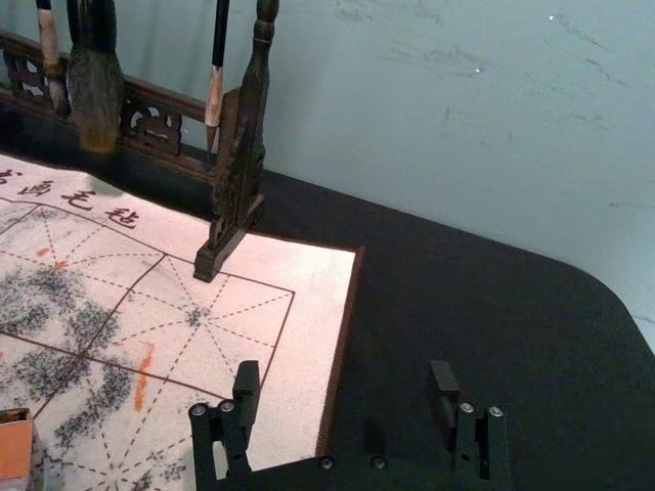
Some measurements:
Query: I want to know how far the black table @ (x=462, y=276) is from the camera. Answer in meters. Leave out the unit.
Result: 0.365
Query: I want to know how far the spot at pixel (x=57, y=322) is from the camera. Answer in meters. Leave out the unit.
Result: 0.237
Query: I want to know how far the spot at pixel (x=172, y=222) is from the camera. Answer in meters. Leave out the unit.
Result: 0.329
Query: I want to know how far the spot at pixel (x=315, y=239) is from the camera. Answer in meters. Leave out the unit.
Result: 0.354
